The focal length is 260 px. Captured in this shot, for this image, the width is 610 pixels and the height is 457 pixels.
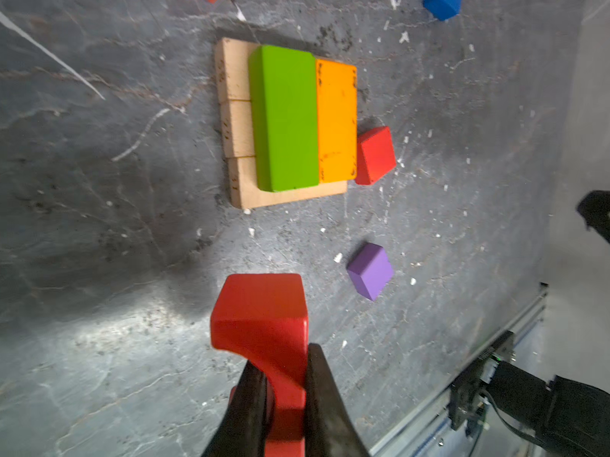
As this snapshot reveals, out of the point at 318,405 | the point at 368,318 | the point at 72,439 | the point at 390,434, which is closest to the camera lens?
the point at 318,405

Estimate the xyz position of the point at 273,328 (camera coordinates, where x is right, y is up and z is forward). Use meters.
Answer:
(-0.009, -0.027, 0.075)

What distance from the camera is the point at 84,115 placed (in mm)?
95

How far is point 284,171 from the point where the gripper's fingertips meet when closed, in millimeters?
77

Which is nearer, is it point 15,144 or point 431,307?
point 15,144

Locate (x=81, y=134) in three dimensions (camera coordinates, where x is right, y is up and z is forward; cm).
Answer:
(-9.1, 3.6, 9.6)

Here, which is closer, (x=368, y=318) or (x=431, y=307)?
(x=368, y=318)

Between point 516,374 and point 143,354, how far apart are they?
1.582 feet

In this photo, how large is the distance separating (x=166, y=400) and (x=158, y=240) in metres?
0.083

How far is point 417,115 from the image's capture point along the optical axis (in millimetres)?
227

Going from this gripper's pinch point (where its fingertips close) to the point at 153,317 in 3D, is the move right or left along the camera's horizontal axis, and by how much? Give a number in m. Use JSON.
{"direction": "left", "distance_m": 0.069}

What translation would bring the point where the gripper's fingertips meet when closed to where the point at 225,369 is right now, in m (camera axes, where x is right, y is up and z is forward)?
(-0.041, -0.033, 0.060)

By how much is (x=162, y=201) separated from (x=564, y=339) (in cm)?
83.0

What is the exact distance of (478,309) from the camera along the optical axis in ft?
1.269

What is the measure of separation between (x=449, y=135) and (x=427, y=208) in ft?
0.237

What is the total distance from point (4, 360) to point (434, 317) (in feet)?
1.131

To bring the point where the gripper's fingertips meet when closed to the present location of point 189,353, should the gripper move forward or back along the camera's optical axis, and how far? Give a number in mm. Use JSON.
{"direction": "forward", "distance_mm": 45}

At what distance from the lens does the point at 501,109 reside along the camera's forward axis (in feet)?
1.065

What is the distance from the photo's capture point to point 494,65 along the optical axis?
11.63 inches

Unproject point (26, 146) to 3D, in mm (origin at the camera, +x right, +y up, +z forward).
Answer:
(-105, 29, 87)

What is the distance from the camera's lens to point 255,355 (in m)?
0.076

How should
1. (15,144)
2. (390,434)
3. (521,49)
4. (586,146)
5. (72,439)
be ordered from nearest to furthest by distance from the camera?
(15,144)
(72,439)
(390,434)
(521,49)
(586,146)

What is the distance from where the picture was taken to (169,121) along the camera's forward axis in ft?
0.373

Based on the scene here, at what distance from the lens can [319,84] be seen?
0.414 feet

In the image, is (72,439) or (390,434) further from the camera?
(390,434)

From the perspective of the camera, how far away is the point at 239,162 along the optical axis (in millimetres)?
123
